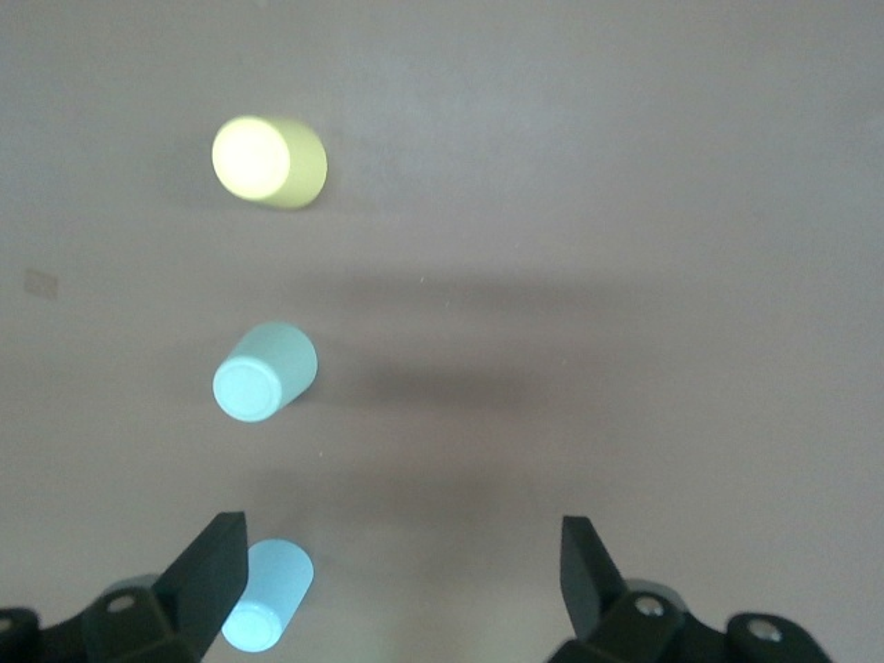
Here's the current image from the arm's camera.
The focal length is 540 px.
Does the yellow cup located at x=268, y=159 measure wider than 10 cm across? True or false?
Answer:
False.
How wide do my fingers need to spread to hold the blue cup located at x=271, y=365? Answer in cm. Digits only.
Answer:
6.4
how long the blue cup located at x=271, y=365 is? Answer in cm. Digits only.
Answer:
9.7
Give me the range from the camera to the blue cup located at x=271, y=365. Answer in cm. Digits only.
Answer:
42.9
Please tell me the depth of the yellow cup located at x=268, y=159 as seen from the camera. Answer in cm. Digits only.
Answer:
38.0
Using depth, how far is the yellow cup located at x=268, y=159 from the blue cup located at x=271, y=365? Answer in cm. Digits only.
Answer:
15.8
